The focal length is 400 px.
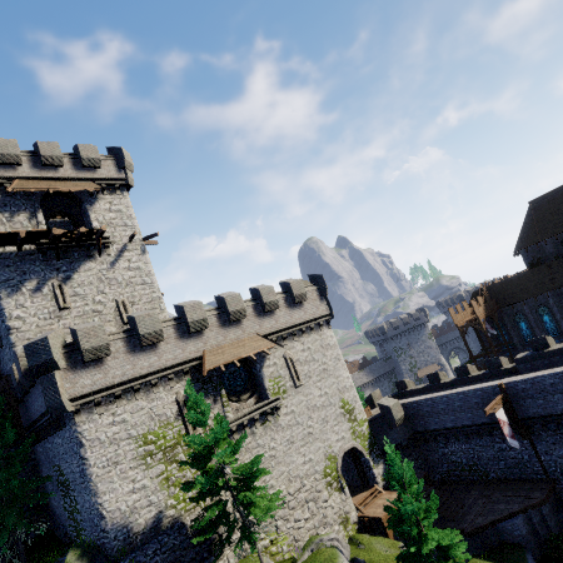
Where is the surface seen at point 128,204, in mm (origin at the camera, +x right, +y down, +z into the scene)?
(-12114, -6181, 33914)

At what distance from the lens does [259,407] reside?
2695cm

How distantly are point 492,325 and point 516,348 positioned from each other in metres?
4.00

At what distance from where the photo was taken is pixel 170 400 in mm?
24630

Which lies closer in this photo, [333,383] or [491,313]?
[333,383]

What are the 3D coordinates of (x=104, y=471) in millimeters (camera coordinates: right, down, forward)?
(-8827, 9656, 21622)

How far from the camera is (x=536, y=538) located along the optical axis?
2362 centimetres

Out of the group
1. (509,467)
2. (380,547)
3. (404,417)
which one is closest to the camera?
(380,547)

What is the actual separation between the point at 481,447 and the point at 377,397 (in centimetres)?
1125

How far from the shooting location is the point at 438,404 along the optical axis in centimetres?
3075

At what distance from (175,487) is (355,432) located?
46.9 ft

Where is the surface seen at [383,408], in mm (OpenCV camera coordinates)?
(8545, 10526, 32373)

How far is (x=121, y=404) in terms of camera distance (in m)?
23.0

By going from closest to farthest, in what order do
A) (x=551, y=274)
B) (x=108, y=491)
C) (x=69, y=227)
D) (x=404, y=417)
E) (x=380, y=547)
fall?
1. (x=108, y=491)
2. (x=380, y=547)
3. (x=404, y=417)
4. (x=69, y=227)
5. (x=551, y=274)

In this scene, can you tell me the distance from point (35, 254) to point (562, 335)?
5293 cm

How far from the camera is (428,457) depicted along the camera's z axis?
32.9 metres

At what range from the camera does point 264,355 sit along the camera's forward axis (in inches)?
1152

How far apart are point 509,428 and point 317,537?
45.5 feet

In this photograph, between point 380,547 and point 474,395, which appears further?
point 474,395

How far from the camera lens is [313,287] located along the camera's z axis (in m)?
33.8

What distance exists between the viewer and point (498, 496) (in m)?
26.3

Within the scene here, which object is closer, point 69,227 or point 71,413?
point 71,413

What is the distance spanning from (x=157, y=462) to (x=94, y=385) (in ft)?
17.7
